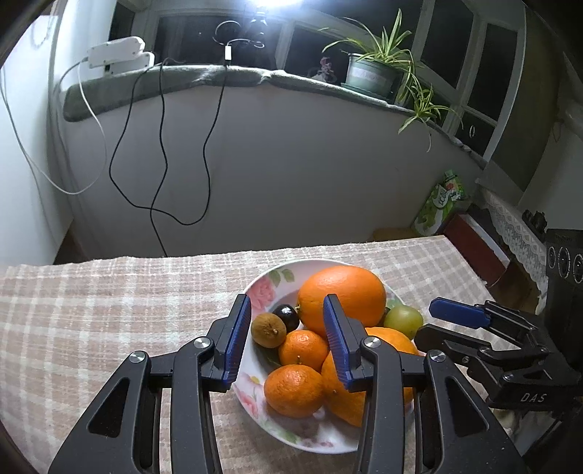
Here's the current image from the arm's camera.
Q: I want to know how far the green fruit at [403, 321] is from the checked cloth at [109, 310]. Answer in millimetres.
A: 263
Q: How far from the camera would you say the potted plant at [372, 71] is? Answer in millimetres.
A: 425
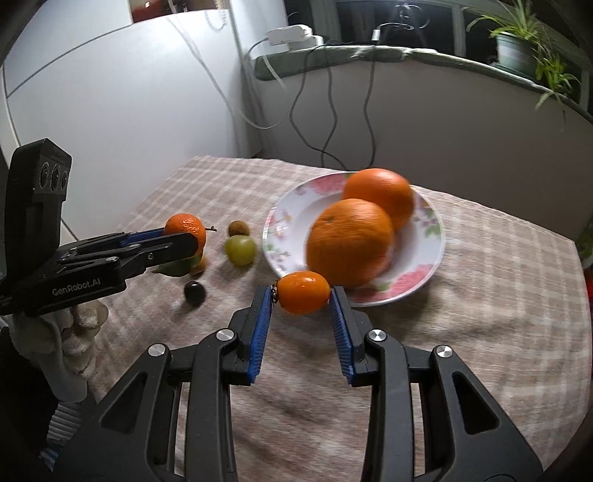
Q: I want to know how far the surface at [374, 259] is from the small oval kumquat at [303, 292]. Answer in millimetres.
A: 64
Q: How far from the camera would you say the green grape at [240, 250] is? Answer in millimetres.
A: 229
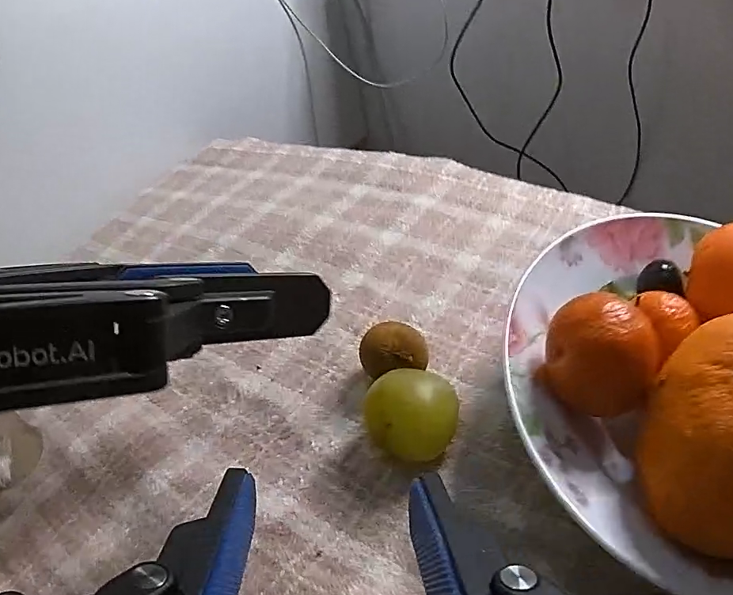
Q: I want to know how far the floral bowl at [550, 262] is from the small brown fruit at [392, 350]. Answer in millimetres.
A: 75
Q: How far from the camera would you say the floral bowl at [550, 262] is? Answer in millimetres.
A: 190
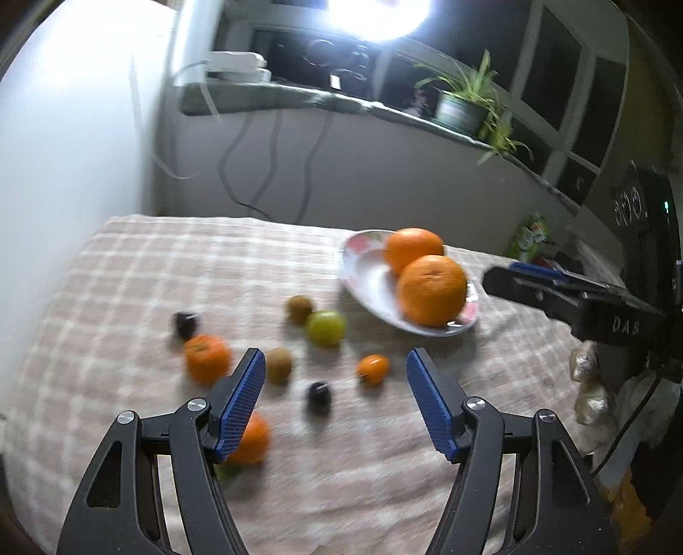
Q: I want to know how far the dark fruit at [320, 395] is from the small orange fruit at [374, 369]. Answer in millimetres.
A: 51
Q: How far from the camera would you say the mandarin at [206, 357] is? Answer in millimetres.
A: 167
